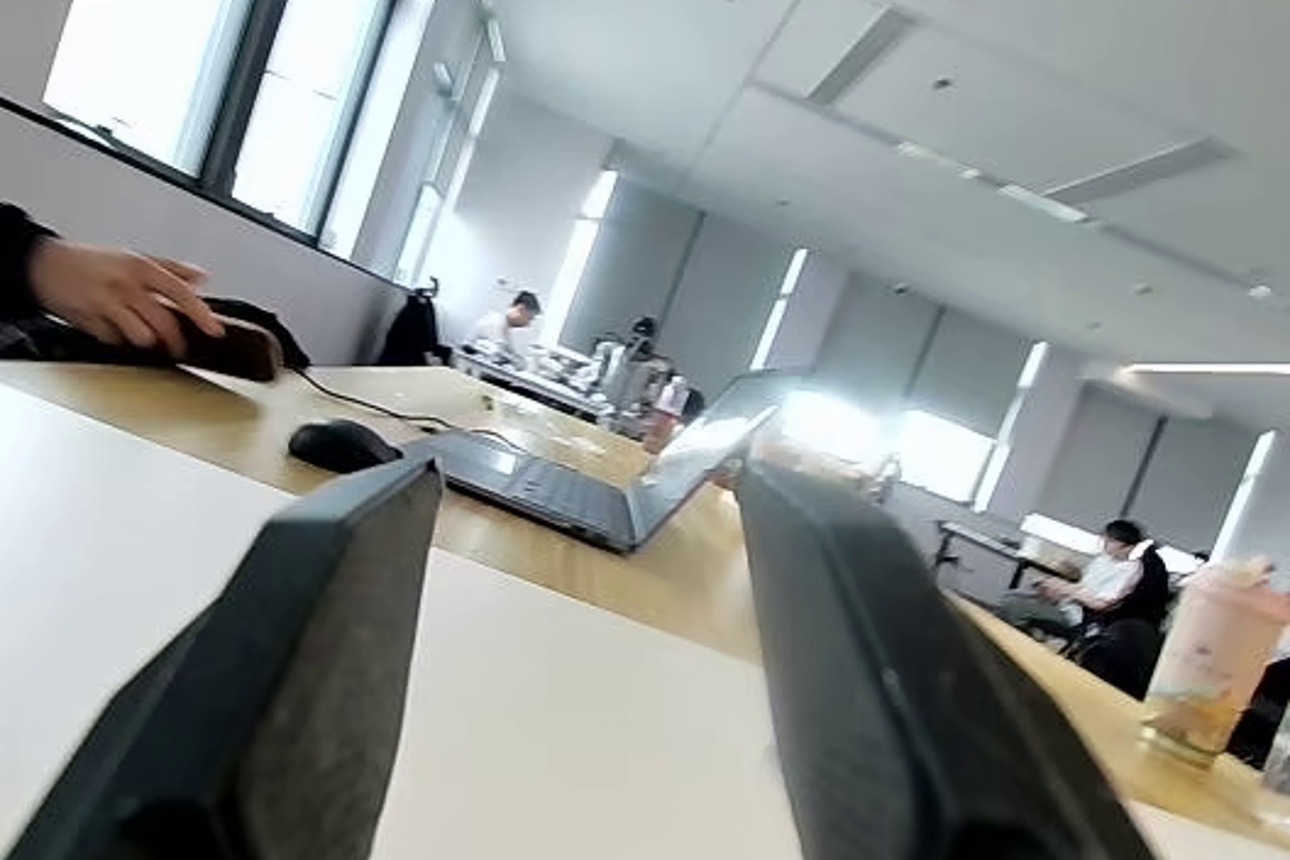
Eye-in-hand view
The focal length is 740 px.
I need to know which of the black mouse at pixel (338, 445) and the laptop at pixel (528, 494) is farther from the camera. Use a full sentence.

In terms of distance to the camera, between the black mouse at pixel (338, 445) and the laptop at pixel (528, 494) the larger belongs to the laptop.

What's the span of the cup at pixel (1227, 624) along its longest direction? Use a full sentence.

The overall length of the cup at pixel (1227, 624) works out to 17.3 centimetres.

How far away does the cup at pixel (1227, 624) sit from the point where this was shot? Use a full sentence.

The cup at pixel (1227, 624) appears at a camera distance of 63.0 centimetres.

